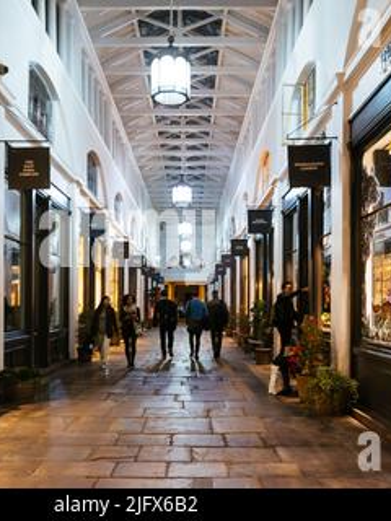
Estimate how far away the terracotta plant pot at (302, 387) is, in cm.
950.4
